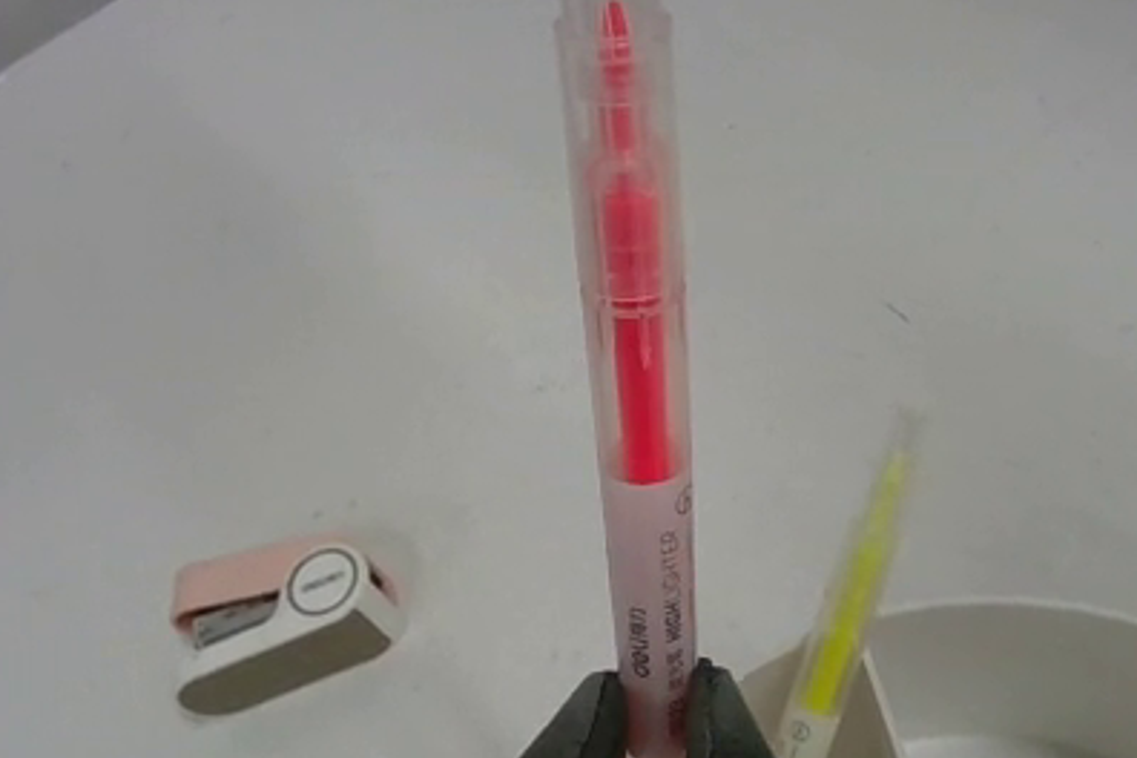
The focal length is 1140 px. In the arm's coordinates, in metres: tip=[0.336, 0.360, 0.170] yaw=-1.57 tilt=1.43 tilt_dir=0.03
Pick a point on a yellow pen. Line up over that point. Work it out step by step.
Yellow pen: pixel (816, 707)
Spot straight below the gripper: (663, 697)
Offset right in the image ≈ 0.016 m
Offset up in the image ≈ 0.018 m
Image right, in the arm's axes = (cos(yaw), sin(yaw)) = (cos(-1.57), sin(-1.57)) = (0.001, -1.000)
Image up, in the arm's axes = (-sin(yaw), cos(yaw)) = (1.000, 0.001)
Move = offset right · image right + offset up · image up = 0.016 · (0.001, -1.000) + 0.018 · (1.000, 0.001) = (0.018, -0.016) m
Goal = tip + move = (0.336, 0.360) + (0.018, -0.016) = (0.354, 0.344) m
Length of the move = √(0.018² + (-0.016)²) = 0.024 m
Lined up to begin with (within 0.02 m)? 0.024 ≥ 0.02, so no
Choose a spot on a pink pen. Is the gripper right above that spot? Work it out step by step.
Pink pen: pixel (656, 587)
Spot straight below the gripper: (663, 697)
Offset right in the image ≈ 0.005 m
Offset up in the image ≈ 0.001 m
Image right, in the arm's axes = (cos(yaw), sin(yaw)) = (cos(-1.57), sin(-1.57)) = (0.001, -1.000)
Image up, in the arm's axes = (-sin(yaw), cos(yaw)) = (1.000, 0.001)
Move = offset right · image right + offset up · image up = 0.005 · (0.001, -1.000) + 0.001 · (1.000, 0.001) = (0.001, -0.005) m
Goal = tip + move = (0.336, 0.360) + (0.001, -0.005) = (0.337, 0.355) m
Length of the move = √(0.001² + (-0.005)²) = 0.005 m
Lined up (within 0.02 m)? 0.005 < 0.02, so yes
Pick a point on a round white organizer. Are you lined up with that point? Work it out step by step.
Round white organizer: pixel (1032, 750)
Spot straight below the gripper: (663, 697)
Offset right in the image ≈ 0.057 m
Offset up in the image ≈ 0.026 m (measured parallel to the ground, though from here the point appears below the landing spot)
Image right, in the arm's axes = (cos(yaw), sin(yaw)) = (cos(-1.57), sin(-1.57)) = (0.001, -1.000)
Image up, in the arm's axes = (-sin(yaw), cos(yaw)) = (1.000, 0.001)
Move = offset right · image right + offset up · image up = 0.057 · (0.001, -1.000) + 0.026 · (1.000, 0.001) = (0.026, -0.057) m
Goal = tip + move = (0.336, 0.360) + (0.026, -0.057) = (0.362, 0.303) m
Length of the move = √(0.026² + (-0.057)²) = 0.063 m
Lined up (within 0.02 m)? 0.063 ≥ 0.02, so no
